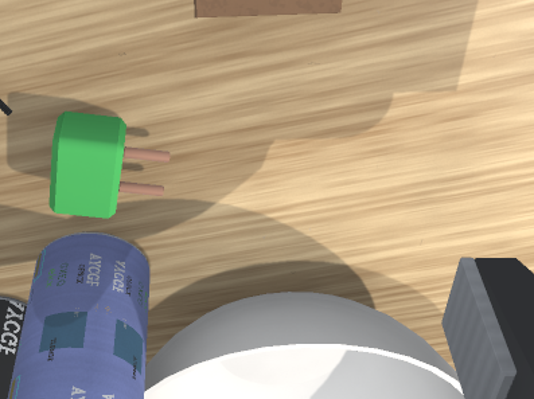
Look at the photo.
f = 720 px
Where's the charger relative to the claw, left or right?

left

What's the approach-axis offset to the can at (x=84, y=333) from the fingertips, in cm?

9.0

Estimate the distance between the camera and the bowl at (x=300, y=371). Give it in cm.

39.0

